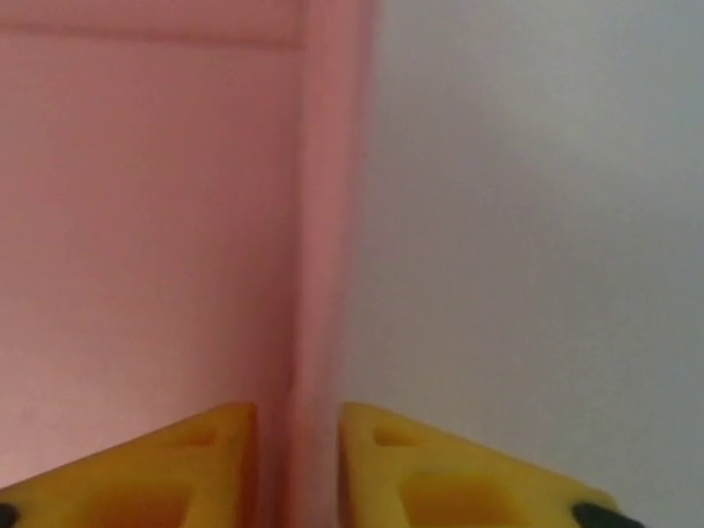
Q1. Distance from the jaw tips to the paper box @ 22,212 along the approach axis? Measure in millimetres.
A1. Around 28 mm forward.

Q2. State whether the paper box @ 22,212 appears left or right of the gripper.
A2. The paper box @ 22,212? left.

